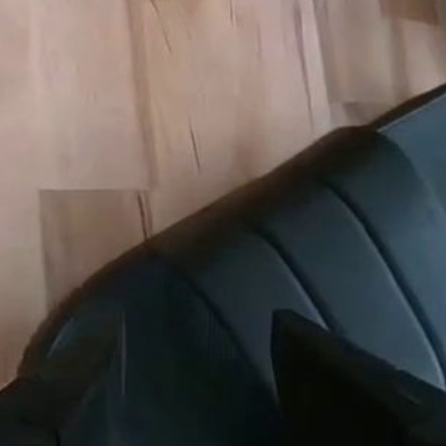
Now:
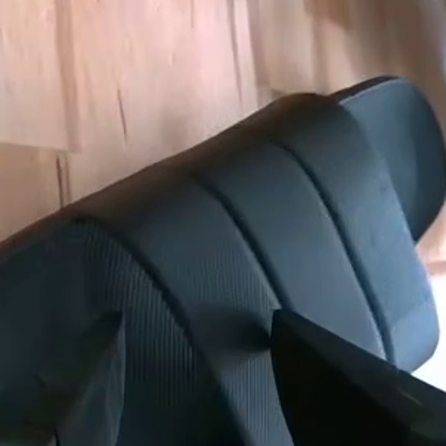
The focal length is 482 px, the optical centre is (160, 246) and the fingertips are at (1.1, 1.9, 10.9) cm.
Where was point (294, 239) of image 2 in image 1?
[338, 268]
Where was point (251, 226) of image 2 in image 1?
[297, 259]
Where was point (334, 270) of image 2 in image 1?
[381, 295]
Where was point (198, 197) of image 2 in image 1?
[244, 237]
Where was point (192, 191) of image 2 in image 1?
[238, 232]
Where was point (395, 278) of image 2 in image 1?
out of view
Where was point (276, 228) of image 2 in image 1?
[320, 259]
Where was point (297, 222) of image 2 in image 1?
[340, 253]
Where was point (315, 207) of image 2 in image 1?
[359, 239]
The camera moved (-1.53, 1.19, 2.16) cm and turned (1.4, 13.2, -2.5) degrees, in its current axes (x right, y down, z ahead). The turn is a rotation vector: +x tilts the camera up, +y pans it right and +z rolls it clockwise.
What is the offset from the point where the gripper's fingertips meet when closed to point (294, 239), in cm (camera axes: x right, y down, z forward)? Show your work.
Match in image 1: (338, 268)
Lens distortion: small
Corrected for the turn = (338, 268) rotated by (-1.4, -13.2, 2.5) degrees = (219, 283)
Shift in x = 219 - 294 = -75 px
Pixels from centre = 219 - 160 = 59 px
Depth = (focal length × move right - pixels from centre × move ahead) / shift = (482 × (-1.53) - 59 × 2.16) / (-75) = (-737.46 - 127.44) / (-75) = -864.9 / (-75) = 11.5 cm
Right of the camera = (x - centre x) × depth / focal length = (294 - 160) × 11.5 / 482 = 3.2 cm
Down from the camera = (y - centre y) × depth / focal length = (239 - 246) × 11.5 / 482 = -0.2 cm
From the fingertips = (right, down, depth) - fingertips = (3.2, -0.2, 11.5) - (1.1, 1.9, 10.9) = (2.1, -2.1, 0.6) cm
If I closed now, would that point be between the fingertips? maybe
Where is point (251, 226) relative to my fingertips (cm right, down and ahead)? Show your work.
Match in image 1: (297, 259)
Lens distortion: small
Corrected for the turn = (297, 259) rotated by (-1.4, -13.2, 2.5) degrees = (182, 274)
Shift in x = 182 - 251 = -69 px
Pixels from centre = 182 - 160 = 22 px
Depth = (focal length × move right - pixels from centre × move ahead) / shift = (482 × (-1.53) - 22 × 2.16) / (-69) = (-737.46 - 47.52) / (-69) = -784.98 / (-69) = 11.4 cm
Right of the camera = (x - centre x) × depth / focal length = (251 - 160) × 11.4 / 482 = 2.2 cm
Down from the camera = (y - centre y) × depth / focal length = (226 - 246) × 11.4 / 482 = -0.5 cm
From the fingertips = (right, down, depth) - fingertips = (2.2, -0.5, 11.4) - (1.1, 1.9, 10.9) = (1.1, -2.4, 0.5) cm
If I closed now, would that point be between the fingertips? no
